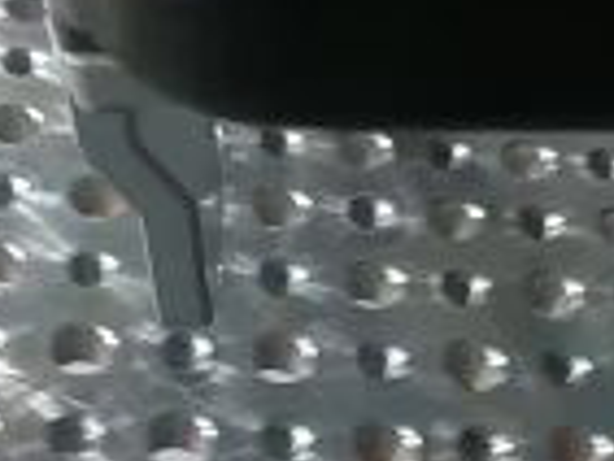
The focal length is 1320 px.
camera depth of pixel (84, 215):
8.0 inches
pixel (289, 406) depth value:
7.3 inches
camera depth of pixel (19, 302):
7.5 inches
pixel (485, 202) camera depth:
8.5 inches
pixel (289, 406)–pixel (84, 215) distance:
1.8 inches
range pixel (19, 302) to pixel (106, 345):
0.6 inches
